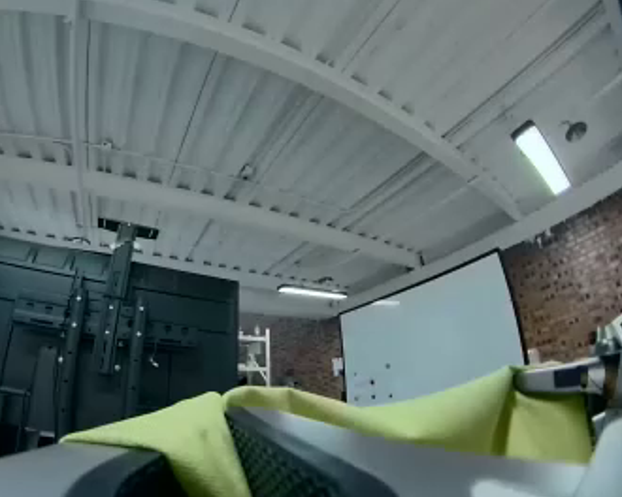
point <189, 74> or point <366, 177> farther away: Point <366, 177>
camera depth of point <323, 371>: 4.82 m
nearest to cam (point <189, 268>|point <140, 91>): Point <140, 91>
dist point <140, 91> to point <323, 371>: 4.79 m
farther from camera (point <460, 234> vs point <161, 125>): Point <460, 234>
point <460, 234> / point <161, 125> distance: 3.72 m
